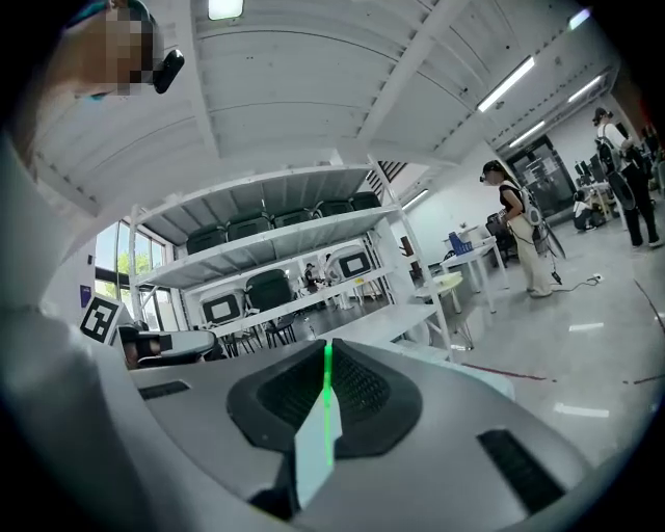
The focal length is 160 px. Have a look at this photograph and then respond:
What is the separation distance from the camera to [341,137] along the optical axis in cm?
194.0

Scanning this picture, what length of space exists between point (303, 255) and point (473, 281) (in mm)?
2744

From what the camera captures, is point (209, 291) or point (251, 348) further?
point (251, 348)

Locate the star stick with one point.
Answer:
(328, 367)

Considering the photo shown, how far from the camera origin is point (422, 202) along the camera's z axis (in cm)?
436.1

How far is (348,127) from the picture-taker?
5.884 ft

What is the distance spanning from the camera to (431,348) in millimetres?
1149

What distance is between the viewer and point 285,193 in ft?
4.002

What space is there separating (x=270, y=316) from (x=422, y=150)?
3.856 meters

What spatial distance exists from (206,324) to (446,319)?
102.69 inches

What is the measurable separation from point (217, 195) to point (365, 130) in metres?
2.119

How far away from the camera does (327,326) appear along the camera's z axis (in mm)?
3127

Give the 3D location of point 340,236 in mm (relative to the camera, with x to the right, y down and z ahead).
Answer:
(68, -249, 1498)

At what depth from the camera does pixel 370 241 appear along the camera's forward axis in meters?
1.722

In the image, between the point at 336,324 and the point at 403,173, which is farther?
the point at 403,173

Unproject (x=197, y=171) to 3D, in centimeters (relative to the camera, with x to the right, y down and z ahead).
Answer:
(-159.2, -106.3, 134.6)

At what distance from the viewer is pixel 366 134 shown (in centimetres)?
187.0

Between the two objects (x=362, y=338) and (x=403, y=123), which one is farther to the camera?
(x=403, y=123)
